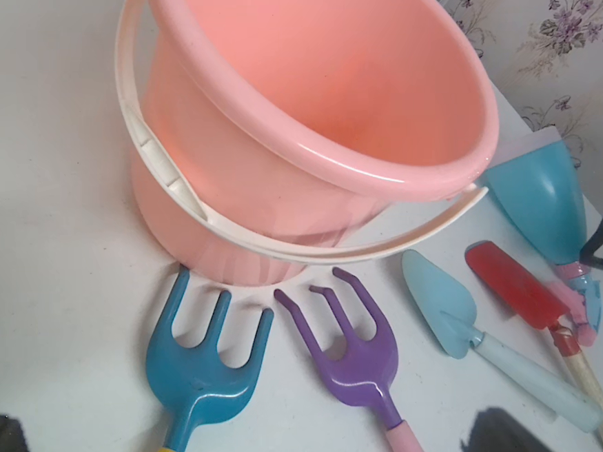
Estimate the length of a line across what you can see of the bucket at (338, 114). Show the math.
Actual span ≈ 22.1 cm
Edges: (120, 106), (472, 51)
Span in pixels = √((472 - 120)² + (106 - 51)²) = 356 px
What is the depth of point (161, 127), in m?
0.254
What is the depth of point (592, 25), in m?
0.706
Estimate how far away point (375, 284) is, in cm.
40.8
